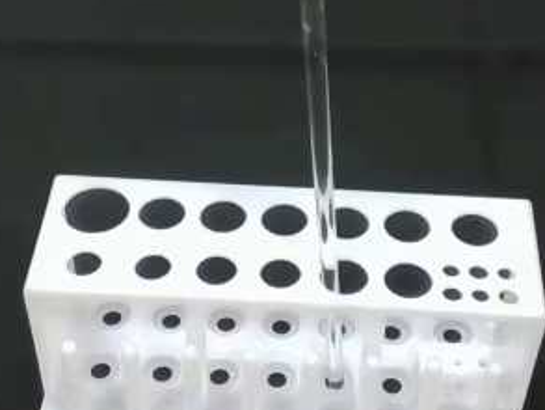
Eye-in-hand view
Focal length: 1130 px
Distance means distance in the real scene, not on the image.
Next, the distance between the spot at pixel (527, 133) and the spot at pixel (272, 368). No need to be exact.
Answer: 10 in
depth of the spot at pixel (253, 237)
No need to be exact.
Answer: 20 in
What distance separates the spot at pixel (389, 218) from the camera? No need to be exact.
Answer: 21 in
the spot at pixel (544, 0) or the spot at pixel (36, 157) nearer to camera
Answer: the spot at pixel (36, 157)
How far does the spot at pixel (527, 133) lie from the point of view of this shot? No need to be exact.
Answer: 28 in
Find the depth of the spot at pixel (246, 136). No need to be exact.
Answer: 27 in
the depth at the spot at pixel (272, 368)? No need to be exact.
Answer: 21 in
